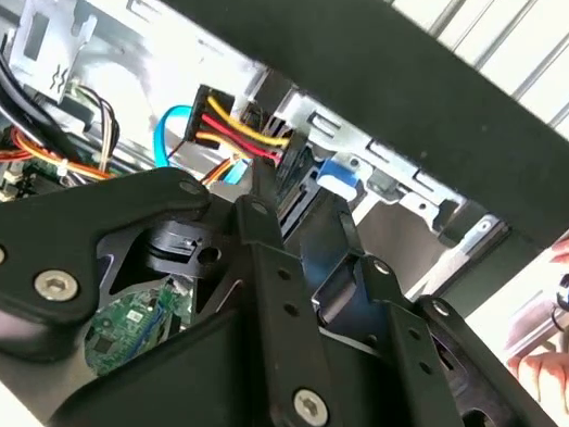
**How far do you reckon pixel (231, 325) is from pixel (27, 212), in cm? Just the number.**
4.3

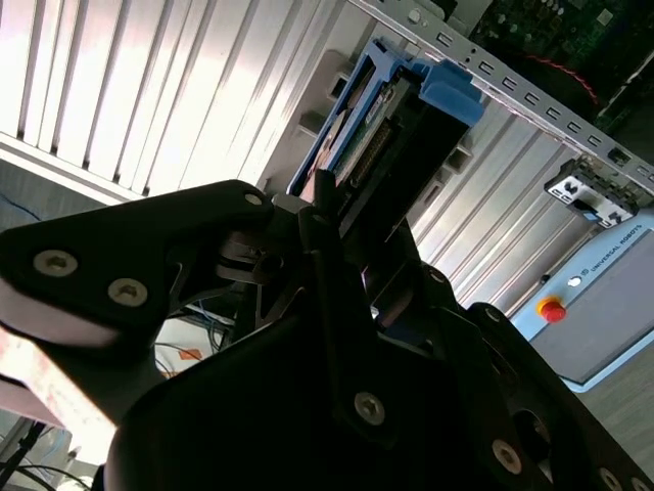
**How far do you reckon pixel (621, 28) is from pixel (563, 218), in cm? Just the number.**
23.2

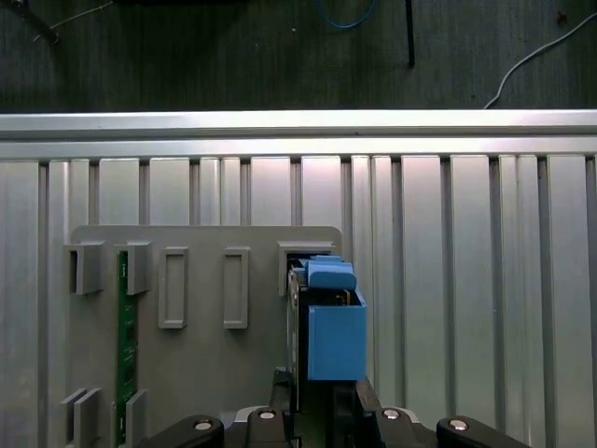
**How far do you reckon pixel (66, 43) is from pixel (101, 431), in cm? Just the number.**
125.3

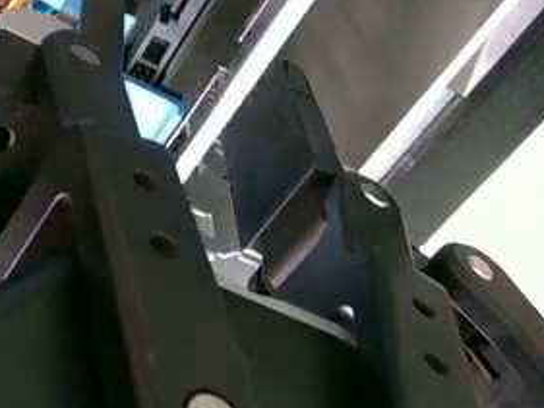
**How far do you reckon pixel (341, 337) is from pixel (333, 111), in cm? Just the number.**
19.6

